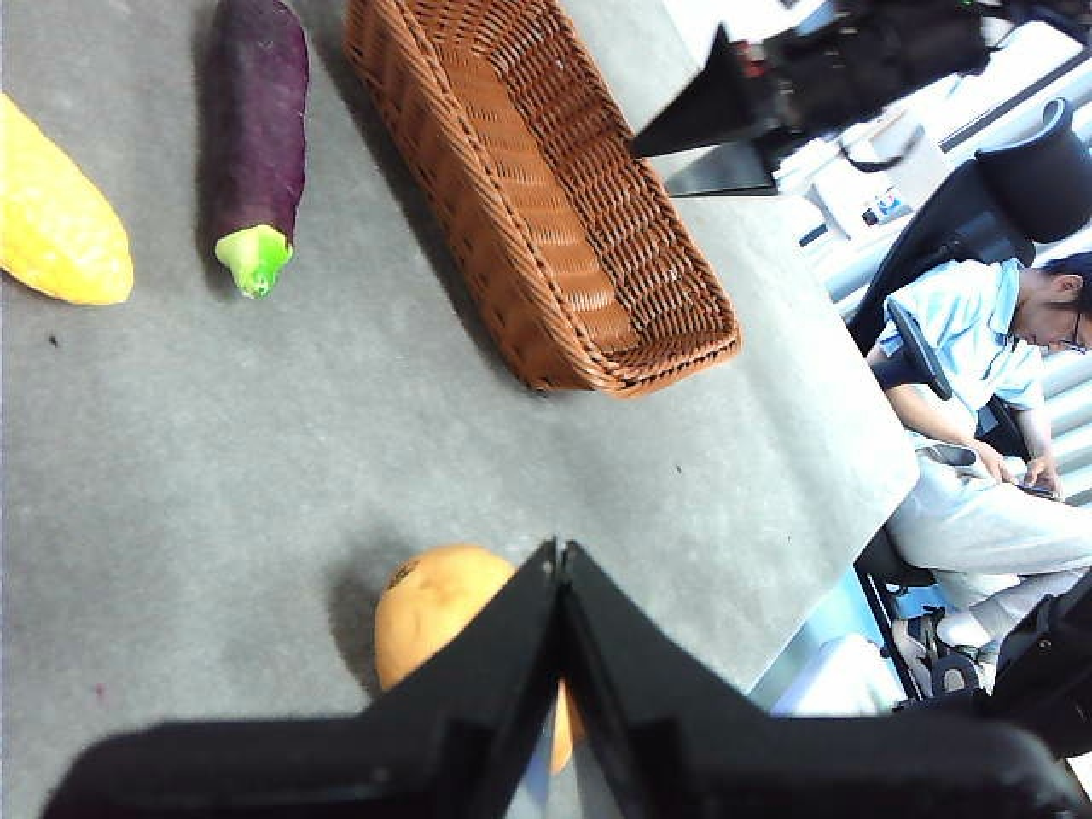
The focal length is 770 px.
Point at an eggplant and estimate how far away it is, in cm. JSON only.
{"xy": [258, 128], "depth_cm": 31.5}
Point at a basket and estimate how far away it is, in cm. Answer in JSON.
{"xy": [546, 190], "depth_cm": 52.6}
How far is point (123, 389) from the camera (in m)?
0.258
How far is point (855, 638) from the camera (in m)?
0.579
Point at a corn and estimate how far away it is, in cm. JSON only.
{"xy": [60, 224], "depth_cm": 23.3}
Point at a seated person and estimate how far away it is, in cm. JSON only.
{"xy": [981, 377], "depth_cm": 165.8}
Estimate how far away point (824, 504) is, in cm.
63.3
